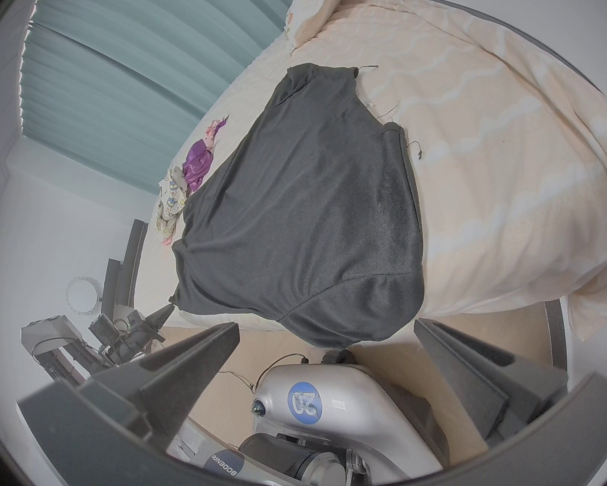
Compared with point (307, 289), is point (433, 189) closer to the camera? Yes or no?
yes
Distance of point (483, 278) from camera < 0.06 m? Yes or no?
no
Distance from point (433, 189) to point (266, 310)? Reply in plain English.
Taking depth into account, point (266, 310) and point (433, 189) are 0.225 m apart.
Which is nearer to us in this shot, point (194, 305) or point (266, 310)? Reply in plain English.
Looking at point (194, 305) and point (266, 310), the camera sits closer to point (266, 310).
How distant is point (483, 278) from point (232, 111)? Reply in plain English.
The vector from point (232, 111) to point (483, 278) has a length of 0.883 m.
